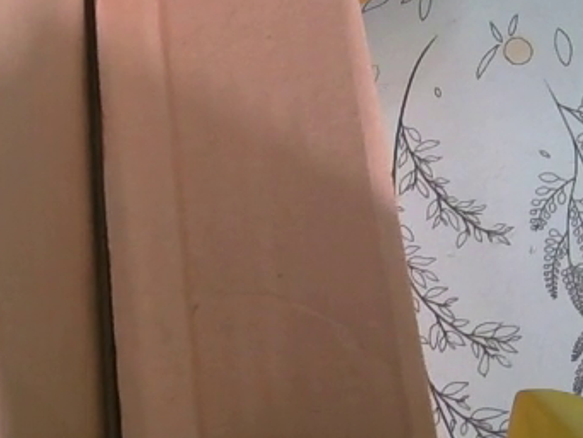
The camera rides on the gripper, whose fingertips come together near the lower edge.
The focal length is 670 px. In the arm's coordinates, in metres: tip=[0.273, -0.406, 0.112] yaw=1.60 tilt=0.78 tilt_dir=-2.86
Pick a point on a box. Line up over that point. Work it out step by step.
Box: pixel (202, 207)
Spot straight below the gripper: (269, 431)
Offset right in the picture ≈ -0.002 m
Offset up in the picture ≈ 0.027 m
Picture right, in the arm's axes = (cos(yaw), sin(yaw)) = (cos(1.60), sin(1.60)) = (-0.029, 1.000)
Picture up, in the arm's axes = (-sin(yaw), cos(yaw)) = (-1.000, -0.029)
Move = offset right × picture right + offset up × picture up = -0.002 × (-0.029, 1.000) + 0.027 × (-1.000, -0.029) = (-0.027, -0.003) m
New position = tip + move = (0.273, -0.406) + (-0.027, -0.003) = (0.246, -0.409) m
Length of the move = √((-0.027)² + (-0.003)²) = 0.027 m
Already lined up (within 0.02 m)? 0.027 ≥ 0.02, so no
